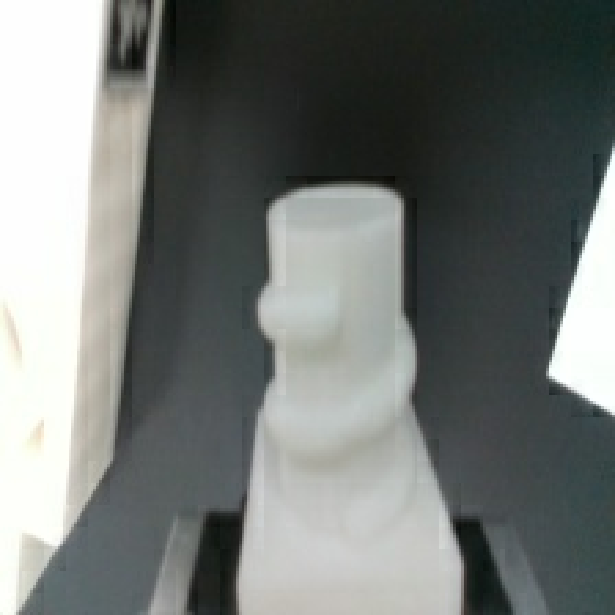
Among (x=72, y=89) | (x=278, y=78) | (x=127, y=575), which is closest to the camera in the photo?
(x=72, y=89)

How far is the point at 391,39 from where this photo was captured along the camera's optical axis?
119 millimetres

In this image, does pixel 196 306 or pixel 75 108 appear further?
pixel 196 306

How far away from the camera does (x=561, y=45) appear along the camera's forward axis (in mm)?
116

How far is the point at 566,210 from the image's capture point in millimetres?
123

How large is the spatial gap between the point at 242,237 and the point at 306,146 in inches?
0.98

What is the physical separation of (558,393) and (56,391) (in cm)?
14.2

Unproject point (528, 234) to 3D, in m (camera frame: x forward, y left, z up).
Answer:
(0.125, -0.062, 0.011)

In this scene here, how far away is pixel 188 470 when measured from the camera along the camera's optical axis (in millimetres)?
148

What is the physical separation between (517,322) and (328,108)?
67mm

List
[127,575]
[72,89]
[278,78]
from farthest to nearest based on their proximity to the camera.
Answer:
[127,575] > [278,78] > [72,89]

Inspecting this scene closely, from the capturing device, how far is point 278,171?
0.13m

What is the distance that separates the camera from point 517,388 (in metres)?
0.13

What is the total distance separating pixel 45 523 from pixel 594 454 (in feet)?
0.53

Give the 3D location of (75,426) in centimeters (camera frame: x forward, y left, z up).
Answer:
(11.5, 6.3, -1.9)

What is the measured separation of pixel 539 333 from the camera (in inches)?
5.11

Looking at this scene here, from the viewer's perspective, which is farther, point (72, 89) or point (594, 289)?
point (594, 289)

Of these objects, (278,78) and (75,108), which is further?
(278,78)

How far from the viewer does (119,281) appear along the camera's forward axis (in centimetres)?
12.7

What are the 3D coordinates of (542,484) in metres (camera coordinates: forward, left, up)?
(0.138, -0.073, -0.032)

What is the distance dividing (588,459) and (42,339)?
158 mm

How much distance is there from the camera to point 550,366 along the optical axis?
131 millimetres
